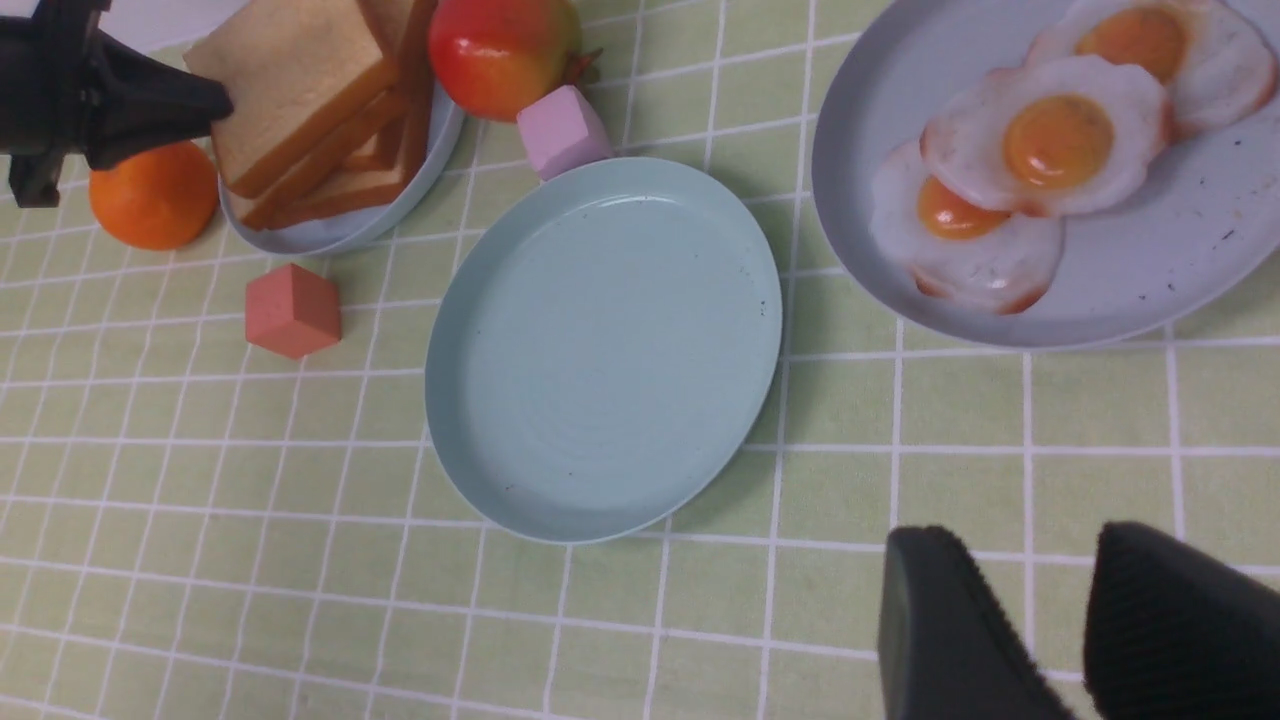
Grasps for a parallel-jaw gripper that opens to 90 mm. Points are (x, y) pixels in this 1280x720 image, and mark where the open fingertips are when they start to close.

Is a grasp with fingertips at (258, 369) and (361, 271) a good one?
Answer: Yes

